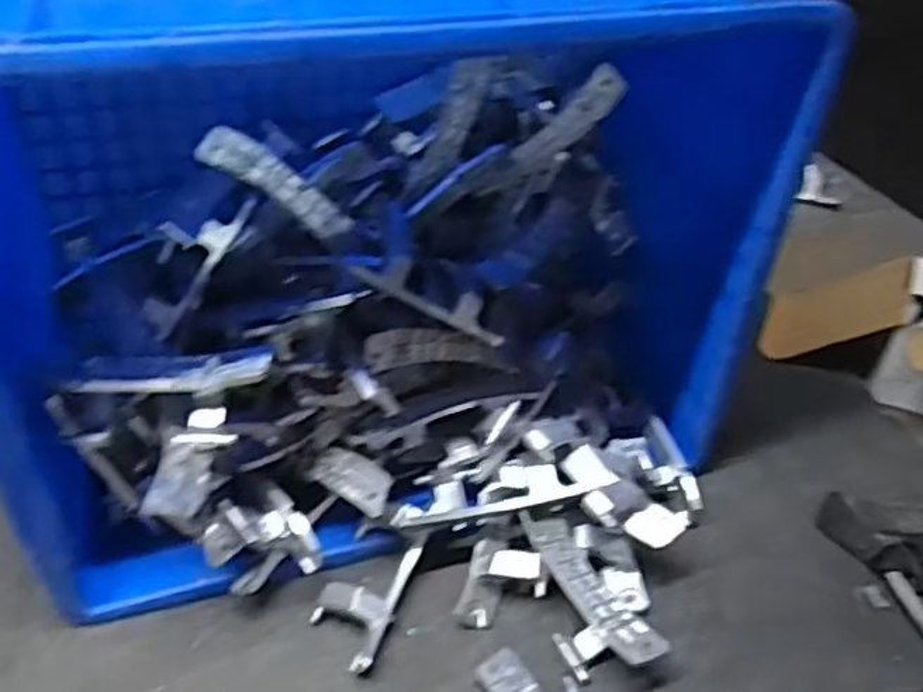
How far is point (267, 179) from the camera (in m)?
0.622
